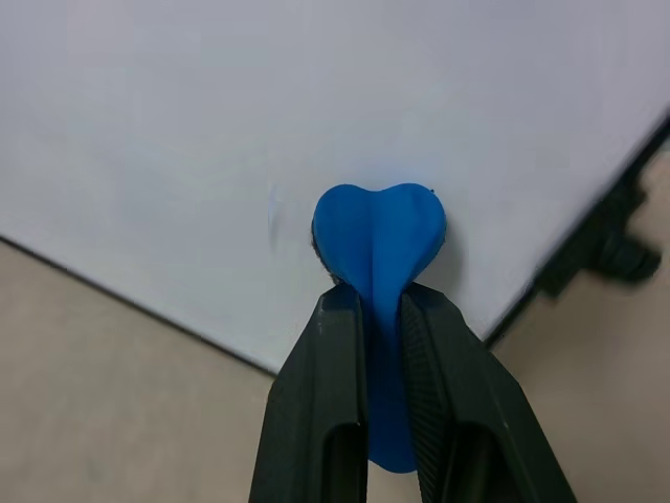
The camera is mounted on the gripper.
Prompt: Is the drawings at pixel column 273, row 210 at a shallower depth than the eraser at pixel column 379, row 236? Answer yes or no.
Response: No.

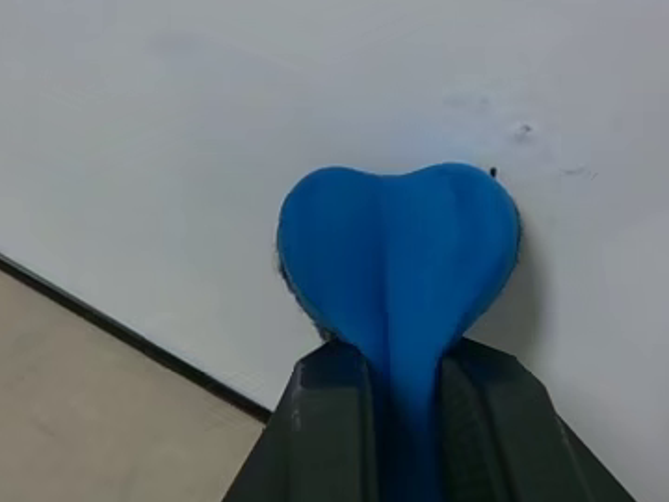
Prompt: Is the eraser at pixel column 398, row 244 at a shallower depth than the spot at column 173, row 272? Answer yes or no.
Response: Yes.

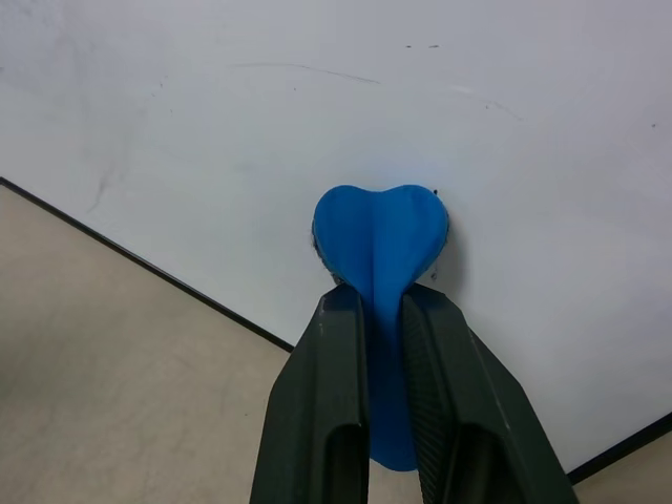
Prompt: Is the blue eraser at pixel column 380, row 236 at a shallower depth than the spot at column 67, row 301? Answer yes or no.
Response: Yes.

